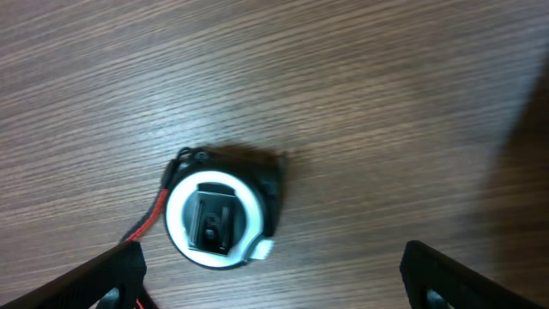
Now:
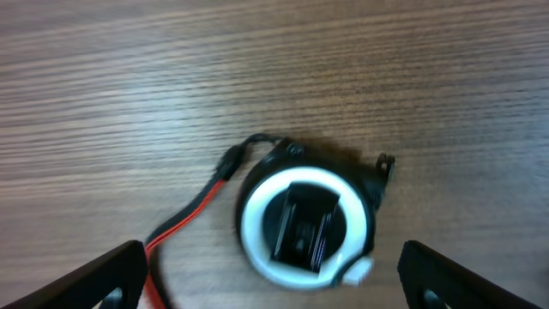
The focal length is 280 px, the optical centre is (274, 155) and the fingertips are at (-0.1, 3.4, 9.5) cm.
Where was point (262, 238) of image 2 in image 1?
[184, 231]
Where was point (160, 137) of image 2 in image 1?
[119, 160]
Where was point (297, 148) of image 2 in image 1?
[204, 156]
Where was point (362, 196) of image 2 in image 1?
[255, 188]
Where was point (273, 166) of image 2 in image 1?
[184, 173]
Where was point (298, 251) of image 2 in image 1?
[211, 239]
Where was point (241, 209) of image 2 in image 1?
[165, 211]
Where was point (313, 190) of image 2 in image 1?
[215, 188]
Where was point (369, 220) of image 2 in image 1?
[264, 207]
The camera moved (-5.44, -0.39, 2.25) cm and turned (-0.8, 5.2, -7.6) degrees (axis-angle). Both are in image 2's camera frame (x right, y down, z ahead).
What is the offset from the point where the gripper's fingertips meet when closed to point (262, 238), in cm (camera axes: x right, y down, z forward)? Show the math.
In image 1: (184, 231)
Lens distortion: small
With the camera's turn undone = (184, 231) rotated by (0.8, -5.2, 7.6) degrees = (146, 215)
Shift in x = 146 - 262 = -116 px
Pixels from centre = 146 - 274 = -128 px
Depth = (focal length · move right - pixels from centre · move ahead) / shift = (280 · (-5.44) - (-128) · 2.25) / (-116) = (-1523.2 - (-288)) / (-116) = -1235.2 / (-116) = 10.6 cm
Right of the camera = (x - centre x) · depth / focal length = (262 - 274) · 10.6 / 280 = -0.5 cm
Down from the camera = (y - centre y) · depth / focal length = (238 - 155) · 10.6 / 280 = 3.1 cm
From the fingertips = (right, down, depth) - fingertips = (-0.5, 3.1, 10.6) - (-0.1, 3.4, 9.5) = (-0.4, -0.3, 1.1) cm
Between the fingers? maybe
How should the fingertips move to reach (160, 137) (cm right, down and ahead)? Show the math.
In image 1: (119, 160)
Lens distortion: small
With the camera's turn undone = (119, 160) rotated by (0.8, -5.2, 7.6) degrees = (85, 133)
Shift in x = 85 - 160 = -75 px
Pixels from centre = 85 - 274 = -189 px
Depth = (focal length · move right - pixels from centre · move ahead) / shift = (280 · (-5.44) - (-189) · 2.25) / (-75) = (-1523.2 - (-425.25)) / (-75) = -1097.95 / (-75) = 14.6 cm
Right of the camera = (x - centre x) · depth / focal length = (160 - 274) · 14.6 / 280 = -5.9 cm
Down from the camera = (y - centre y) · depth / focal length = (137 - 155) · 14.6 / 280 = -0.9 cm
From the fingertips = (right, down, depth) - fingertips = (-5.9, -0.9, 14.6) - (-0.1, 3.4, 9.5) = (-5.8, -4.3, 5.1) cm
Between the fingers? no
